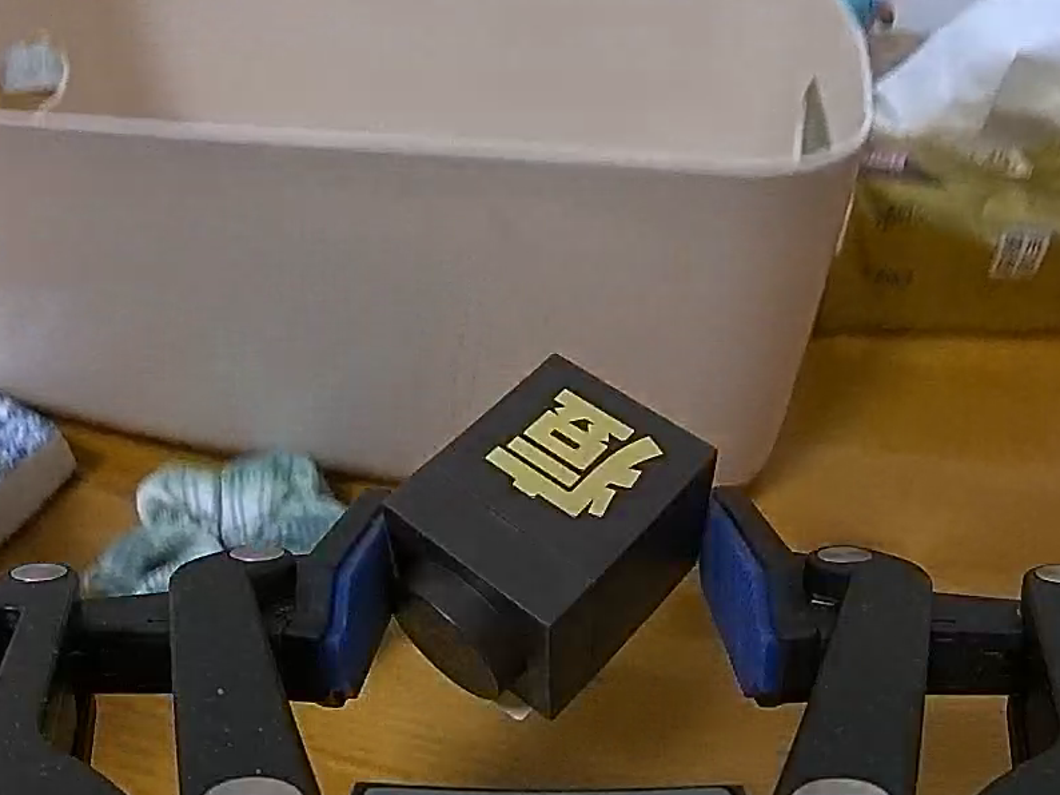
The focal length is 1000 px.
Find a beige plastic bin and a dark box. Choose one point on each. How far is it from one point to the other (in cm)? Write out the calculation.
Beige plastic bin: pixel (335, 171), depth ≈ 20.8 cm
Dark box: pixel (550, 527), depth ≈ 12.1 cm
Offset in the image plane ≈ 7.0 cm
Depth offset = 20.8 - 12.1 = 8.7 cm
Distance = √(offset in the image plane² + depth offset²) = √(7.0² + 8.7²) = 11.2 cm
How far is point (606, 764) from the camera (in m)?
0.214
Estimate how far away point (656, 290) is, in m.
0.223
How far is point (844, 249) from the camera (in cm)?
33.2
